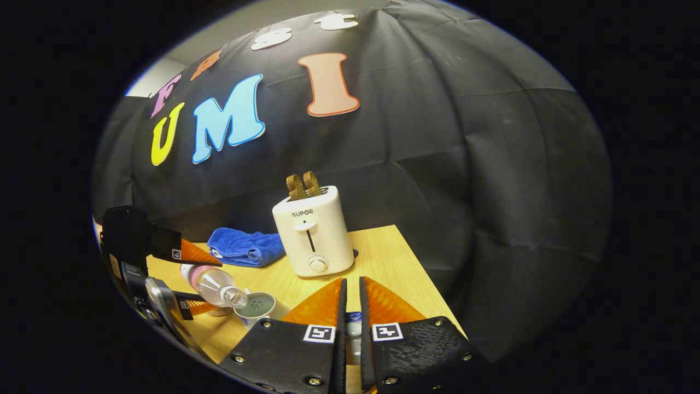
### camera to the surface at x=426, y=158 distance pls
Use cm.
It's about 43.4 centimetres away.

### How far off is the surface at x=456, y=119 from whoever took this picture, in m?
It's 0.342 metres away.

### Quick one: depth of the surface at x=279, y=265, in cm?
Around 36.2 centimetres.

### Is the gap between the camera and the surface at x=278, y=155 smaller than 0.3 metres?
no

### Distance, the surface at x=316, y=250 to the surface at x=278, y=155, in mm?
348 millimetres or so.

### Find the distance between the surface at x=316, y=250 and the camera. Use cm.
The depth is 28.6 centimetres.

